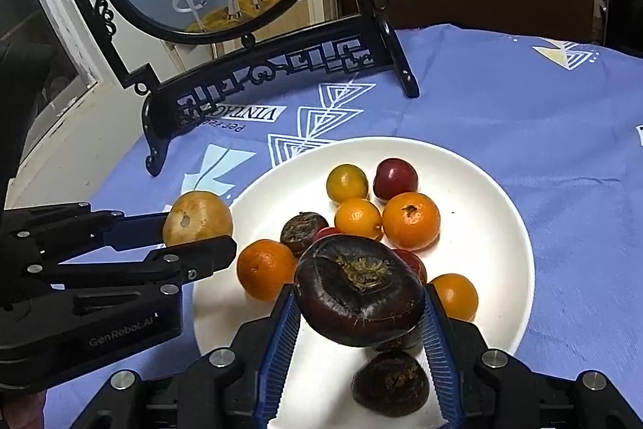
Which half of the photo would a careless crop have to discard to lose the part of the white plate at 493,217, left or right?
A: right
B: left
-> A
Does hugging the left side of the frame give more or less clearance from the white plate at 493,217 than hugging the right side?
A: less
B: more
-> B
